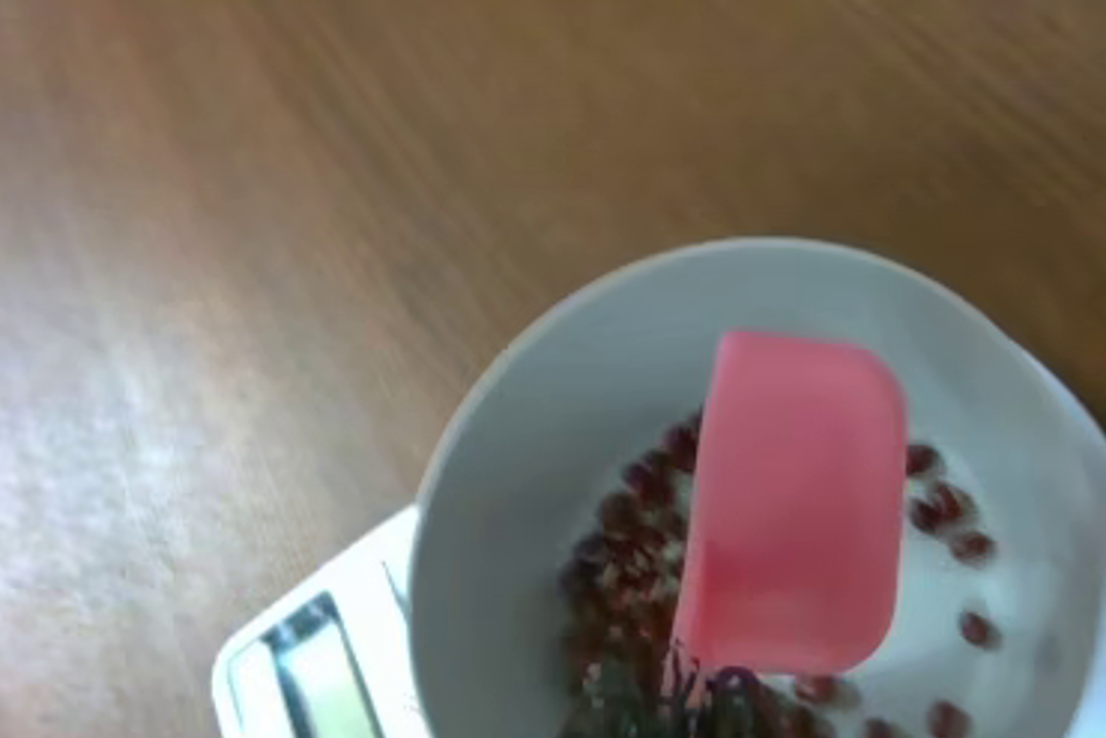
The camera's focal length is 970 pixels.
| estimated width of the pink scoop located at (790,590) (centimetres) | 2 |
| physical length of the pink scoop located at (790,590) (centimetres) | 4 |
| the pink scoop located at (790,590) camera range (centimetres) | 11 |
